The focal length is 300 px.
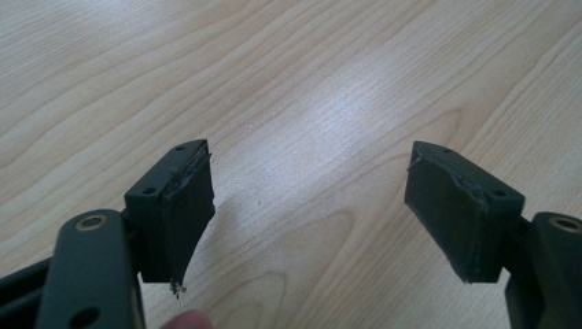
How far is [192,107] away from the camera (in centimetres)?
14.2

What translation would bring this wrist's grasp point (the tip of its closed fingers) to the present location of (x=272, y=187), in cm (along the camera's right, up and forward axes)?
(-1.3, -1.4, 2.2)

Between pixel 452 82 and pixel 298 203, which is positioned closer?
pixel 298 203

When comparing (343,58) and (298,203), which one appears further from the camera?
(343,58)

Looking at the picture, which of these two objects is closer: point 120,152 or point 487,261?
point 487,261

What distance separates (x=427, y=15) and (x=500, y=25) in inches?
1.72

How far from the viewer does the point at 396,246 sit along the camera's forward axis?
0.406 ft

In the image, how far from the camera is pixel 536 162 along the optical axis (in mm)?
143

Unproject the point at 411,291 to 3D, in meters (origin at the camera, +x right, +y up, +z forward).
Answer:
(0.048, -0.050, 0.117)

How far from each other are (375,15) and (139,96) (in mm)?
137

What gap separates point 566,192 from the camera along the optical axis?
13.8 cm

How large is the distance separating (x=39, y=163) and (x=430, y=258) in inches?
6.75

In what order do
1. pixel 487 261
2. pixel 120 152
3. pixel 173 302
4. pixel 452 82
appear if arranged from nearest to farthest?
pixel 487 261, pixel 173 302, pixel 120 152, pixel 452 82

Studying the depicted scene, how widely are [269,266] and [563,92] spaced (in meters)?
0.18

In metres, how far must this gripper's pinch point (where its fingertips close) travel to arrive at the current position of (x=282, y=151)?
0.03

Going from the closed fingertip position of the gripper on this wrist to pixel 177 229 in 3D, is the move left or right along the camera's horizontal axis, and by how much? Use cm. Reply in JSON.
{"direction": "left", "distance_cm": 3.5}

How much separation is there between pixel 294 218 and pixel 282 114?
51 mm

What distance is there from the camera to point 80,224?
72 mm

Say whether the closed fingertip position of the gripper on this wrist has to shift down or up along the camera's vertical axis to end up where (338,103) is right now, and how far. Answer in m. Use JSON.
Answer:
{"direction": "up", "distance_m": 0.026}

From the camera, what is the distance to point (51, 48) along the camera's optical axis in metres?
0.15

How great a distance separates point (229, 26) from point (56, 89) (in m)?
0.09

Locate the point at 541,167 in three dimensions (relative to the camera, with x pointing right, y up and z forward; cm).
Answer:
(12.0, -0.2, 14.2)

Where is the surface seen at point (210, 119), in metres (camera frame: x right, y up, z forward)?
(-0.038, 0.021, 0.141)

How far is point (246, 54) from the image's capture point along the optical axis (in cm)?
15.6

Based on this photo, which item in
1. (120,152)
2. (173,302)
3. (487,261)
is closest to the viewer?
(487,261)

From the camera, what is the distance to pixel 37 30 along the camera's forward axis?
0.506 ft

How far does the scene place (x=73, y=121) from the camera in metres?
0.14
